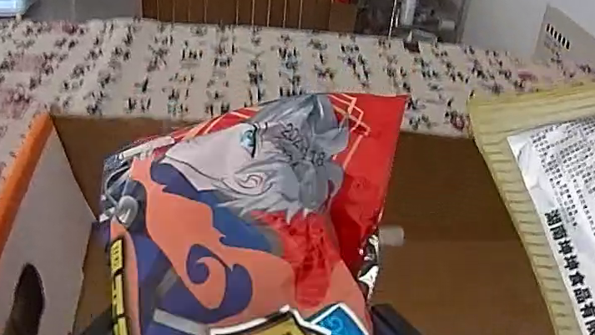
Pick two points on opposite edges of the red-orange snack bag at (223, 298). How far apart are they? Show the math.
Real size ≈ 5.6 cm
Edge pixels: (112, 298), (366, 300)
Size in the image = √((366 − 112)² + (300 − 298)²) = 254 px
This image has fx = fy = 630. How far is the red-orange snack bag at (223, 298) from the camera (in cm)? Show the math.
Depth = focal length × real size / size in the image = 630 × 5.6 / 254 = 13.9 cm
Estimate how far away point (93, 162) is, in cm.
30.3
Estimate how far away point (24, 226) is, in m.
0.235
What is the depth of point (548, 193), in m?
0.211
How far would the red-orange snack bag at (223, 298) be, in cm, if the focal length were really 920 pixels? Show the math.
Depth = focal length × real size / size in the image = 920 × 5.6 / 254 = 20.3 cm
